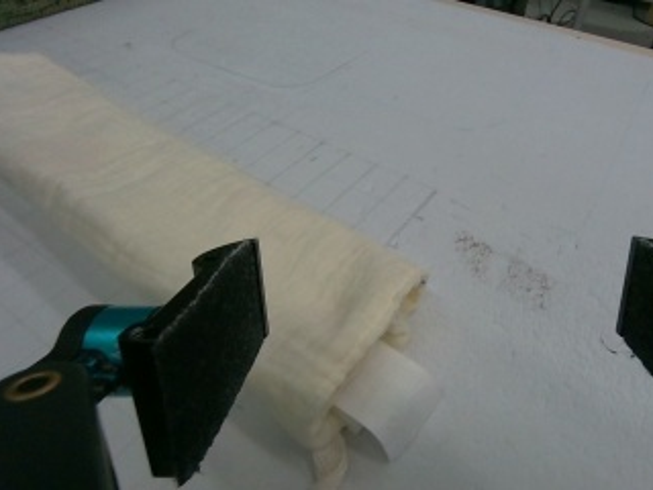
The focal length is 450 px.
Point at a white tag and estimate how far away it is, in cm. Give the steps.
Pixel: (388, 401)
Edge pixels: (365, 428), (416, 363)
Apparent size = sqrt((416 - 365)**2 + (428 - 363)**2) = 83 px
True size ~ 2.8 cm
Depth = focal length * true size / apparent size = 450 * 2.8 / 83 = 15.2 cm
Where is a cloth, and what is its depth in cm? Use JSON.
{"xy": [135, 192], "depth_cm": 19.1}
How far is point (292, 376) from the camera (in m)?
0.13
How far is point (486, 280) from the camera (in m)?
0.20
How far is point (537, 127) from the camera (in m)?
0.29
